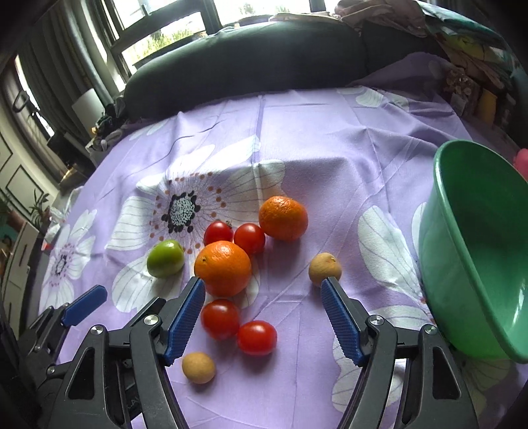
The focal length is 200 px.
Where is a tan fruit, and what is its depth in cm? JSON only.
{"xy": [325, 269], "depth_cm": 14.1}
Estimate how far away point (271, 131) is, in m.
0.281
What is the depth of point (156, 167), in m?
0.311
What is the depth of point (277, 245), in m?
0.182
